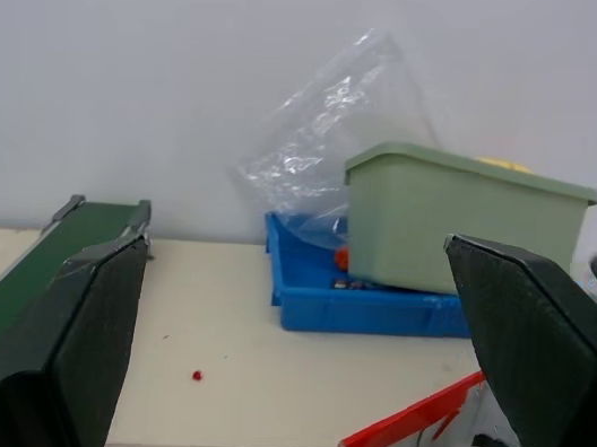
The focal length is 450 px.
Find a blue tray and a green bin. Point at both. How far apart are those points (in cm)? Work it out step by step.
Blue tray: pixel (364, 317), depth ~ 49.5 cm
Green bin: pixel (416, 195), depth ~ 48.7 cm
Difference across the image ~ 14.6 cm
Depth difference = 49.5 - 48.7 = 0.8 cm
Total distance = sqrt(difference across the image**2 + depth difference**2) = sqrt(14.6**2 + 0.8**2) = 14.6 cm
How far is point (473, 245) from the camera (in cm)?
9.1
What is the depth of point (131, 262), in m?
0.093
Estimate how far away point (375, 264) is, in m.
0.486
